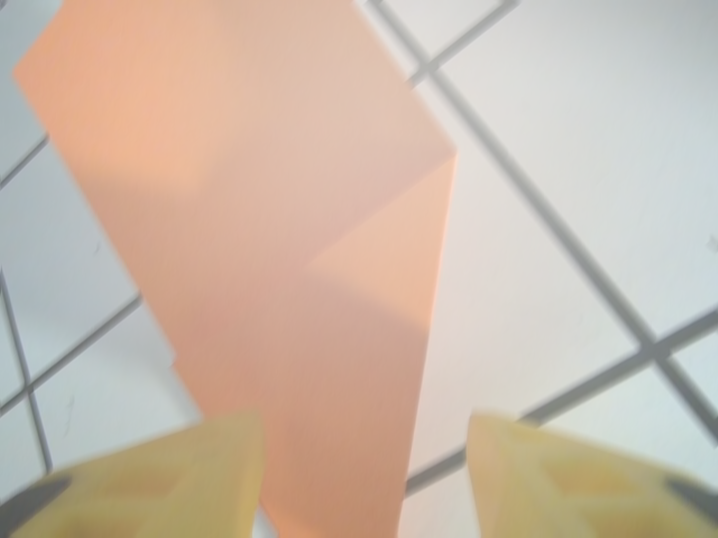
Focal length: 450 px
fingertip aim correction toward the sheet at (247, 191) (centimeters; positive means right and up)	-3, +4
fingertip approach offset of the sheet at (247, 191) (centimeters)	3
